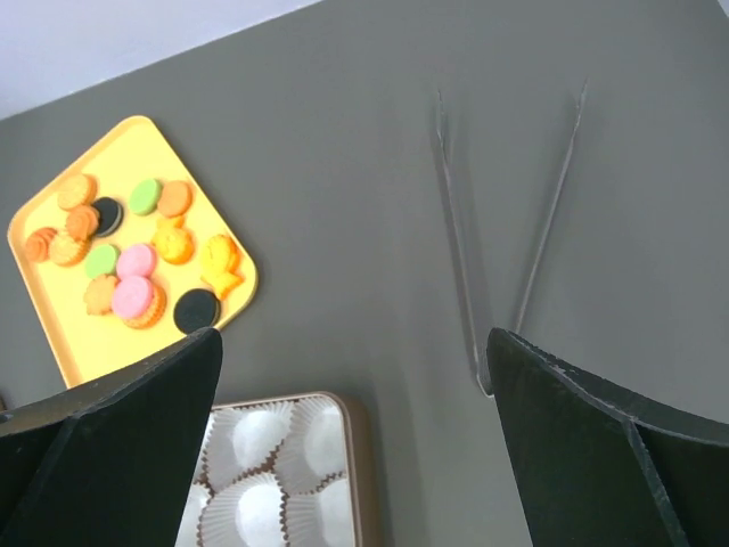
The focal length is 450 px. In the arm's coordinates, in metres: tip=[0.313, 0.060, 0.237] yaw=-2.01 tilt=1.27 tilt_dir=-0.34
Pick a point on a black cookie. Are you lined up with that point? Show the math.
Black cookie: pixel (198, 307)
Where the gripper would land if lowered vertically: (437, 406)
Gap right in the image: about -0.215 m
Gap up in the image: about 0.093 m
Image right, in the arm's axes = (cos(yaw), sin(yaw)) = (cos(-2.01), sin(-2.01)) = (-0.425, -0.905)
Image up, in the arm's axes = (-sin(yaw), cos(yaw)) = (0.905, -0.425)
Move = gap right * image right + gap up * image up = -0.215 * (-0.425, -0.905) + 0.093 * (0.905, -0.425) = (0.176, 0.155) m
Goal = tip + move = (0.313, 0.060) + (0.176, 0.155) = (0.489, 0.215) m
Distance to move = sqrt(0.176^2 + 0.155^2) = 0.235 m
Lined up (within 0.02 m)? 0.235 >= 0.02, so no
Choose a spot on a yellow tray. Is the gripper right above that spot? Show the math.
Yellow tray: pixel (92, 347)
Where the gripper would land if lowered vertically: (437, 406)
Gap right in the image: about -0.345 m
Gap up in the image: about 0.066 m
Image right, in the arm's axes = (cos(yaw), sin(yaw)) = (cos(-2.01), sin(-2.01)) = (-0.425, -0.905)
Image up, in the arm's axes = (-sin(yaw), cos(yaw)) = (0.905, -0.425)
Move = gap right * image right + gap up * image up = -0.345 * (-0.425, -0.905) + 0.066 * (0.905, -0.425) = (0.206, 0.284) m
Goal = tip + move = (0.313, 0.060) + (0.206, 0.284) = (0.519, 0.344) m
Distance to move = sqrt(0.206^2 + 0.284^2) = 0.351 m
Lined up (within 0.02 m)? 0.351 >= 0.02, so no
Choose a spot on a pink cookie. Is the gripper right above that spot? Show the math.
Pink cookie: pixel (134, 291)
Where the gripper would land if lowered vertically: (437, 406)
Gap right in the image: about -0.285 m
Gap up in the image: about 0.113 m
Image right, in the arm's axes = (cos(yaw), sin(yaw)) = (cos(-2.01), sin(-2.01)) = (-0.425, -0.905)
Image up, in the arm's axes = (-sin(yaw), cos(yaw)) = (0.905, -0.425)
Move = gap right * image right + gap up * image up = -0.285 * (-0.425, -0.905) + 0.113 * (0.905, -0.425) = (0.223, 0.210) m
Goal = tip + move = (0.313, 0.060) + (0.223, 0.210) = (0.536, 0.270) m
Distance to move = sqrt(0.223^2 + 0.210^2) = 0.306 m
Lined up (within 0.02 m)? 0.306 >= 0.02, so no
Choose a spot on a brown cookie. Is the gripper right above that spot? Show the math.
Brown cookie: pixel (99, 291)
Where the gripper would land if lowered vertically: (437, 406)
Gap right in the image: about -0.336 m
Gap up in the image: about 0.121 m
Image right, in the arm's axes = (cos(yaw), sin(yaw)) = (cos(-2.01), sin(-2.01)) = (-0.425, -0.905)
Image up, in the arm's axes = (-sin(yaw), cos(yaw)) = (0.905, -0.425)
Move = gap right * image right + gap up * image up = -0.336 * (-0.425, -0.905) + 0.121 * (0.905, -0.425) = (0.252, 0.253) m
Goal = tip + move = (0.313, 0.060) + (0.252, 0.253) = (0.565, 0.313) m
Distance to move = sqrt(0.252^2 + 0.253^2) = 0.357 m
Lined up (within 0.02 m)? 0.357 >= 0.02, so no
